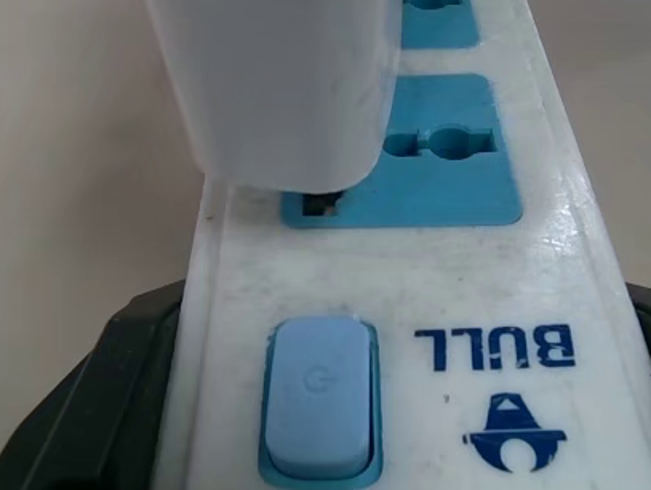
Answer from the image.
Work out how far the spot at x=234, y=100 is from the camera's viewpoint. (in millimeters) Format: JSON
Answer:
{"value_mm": 63}
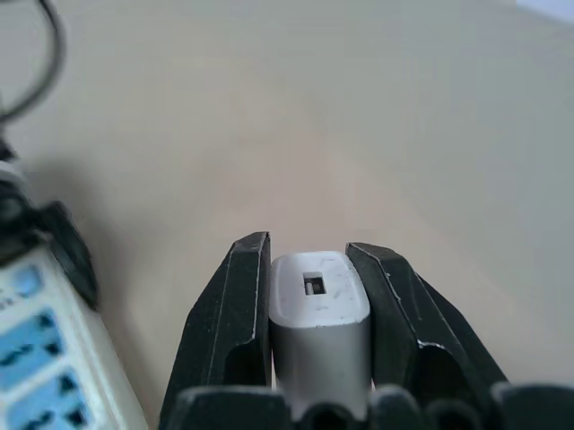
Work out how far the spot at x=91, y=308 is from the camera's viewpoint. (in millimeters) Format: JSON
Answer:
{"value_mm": 214}
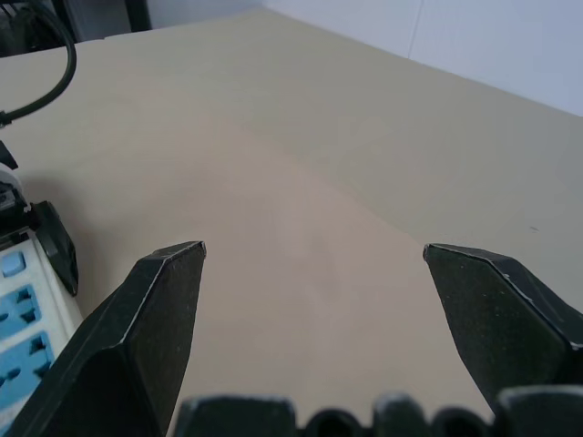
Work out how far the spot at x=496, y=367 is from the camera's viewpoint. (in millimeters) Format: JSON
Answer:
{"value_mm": 72}
